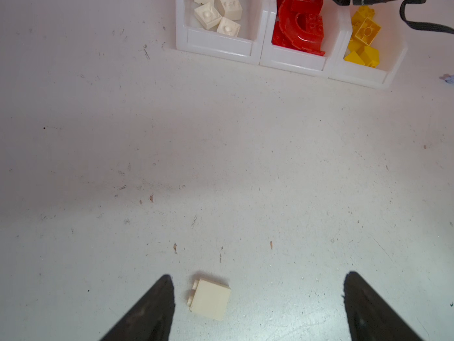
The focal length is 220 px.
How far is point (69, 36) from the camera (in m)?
0.29
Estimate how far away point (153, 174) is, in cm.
27.7
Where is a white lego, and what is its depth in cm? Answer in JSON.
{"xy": [230, 8], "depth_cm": 35.2}
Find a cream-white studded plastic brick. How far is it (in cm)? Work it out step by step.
Position in the image: (208, 302)
Edges: (193, 294), (226, 304)
Size in the image = √((226 - 193)² + (304 - 294)²) = 34 px
True size ≈ 3.9 cm
Depth = focal length · true size / size in the image = 220 · 3.9 / 34 = 25.2 cm
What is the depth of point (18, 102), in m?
0.26
